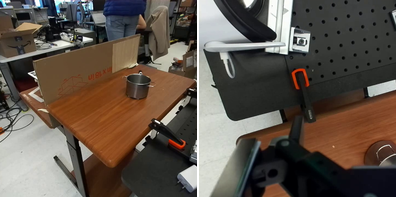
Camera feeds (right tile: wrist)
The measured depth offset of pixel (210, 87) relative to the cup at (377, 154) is 712 mm.
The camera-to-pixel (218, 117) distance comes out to 1136 mm.
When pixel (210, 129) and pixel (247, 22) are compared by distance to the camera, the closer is pixel (247, 22).
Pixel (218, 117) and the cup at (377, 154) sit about 947 mm from each other.
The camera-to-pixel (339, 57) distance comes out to 392 mm.
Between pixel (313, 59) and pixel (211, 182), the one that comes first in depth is pixel (313, 59).
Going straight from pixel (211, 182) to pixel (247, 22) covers 1223 mm.
